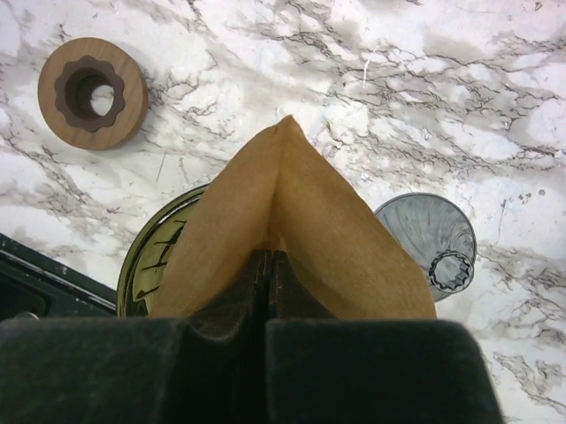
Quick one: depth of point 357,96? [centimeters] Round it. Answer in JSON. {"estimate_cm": 32}
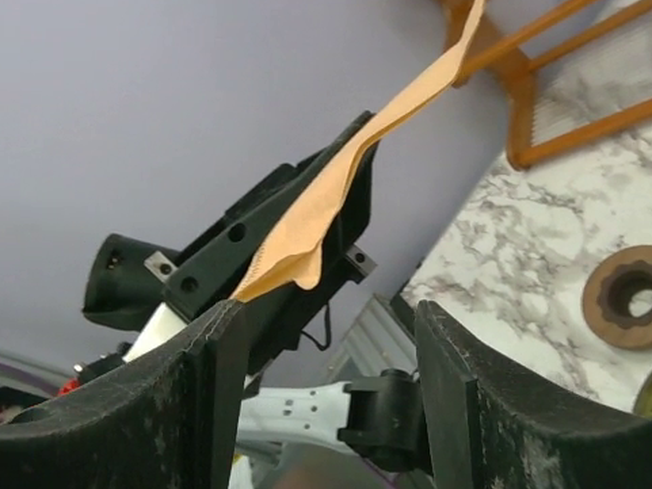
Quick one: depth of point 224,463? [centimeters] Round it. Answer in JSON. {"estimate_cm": 12}
